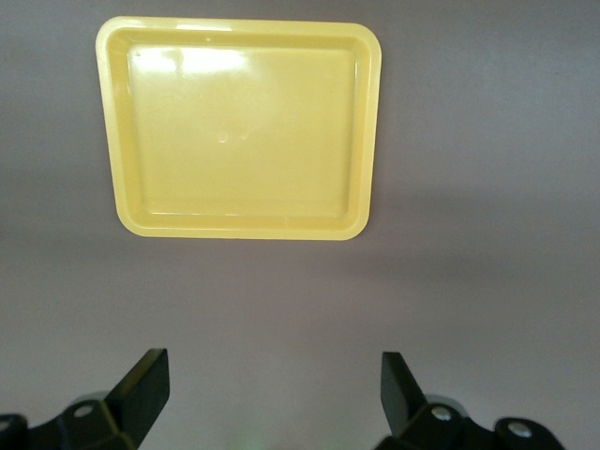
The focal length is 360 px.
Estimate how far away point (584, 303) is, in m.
0.553
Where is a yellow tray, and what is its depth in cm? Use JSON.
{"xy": [244, 131], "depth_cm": 47.5}
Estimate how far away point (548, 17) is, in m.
0.438
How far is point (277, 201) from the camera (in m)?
0.504
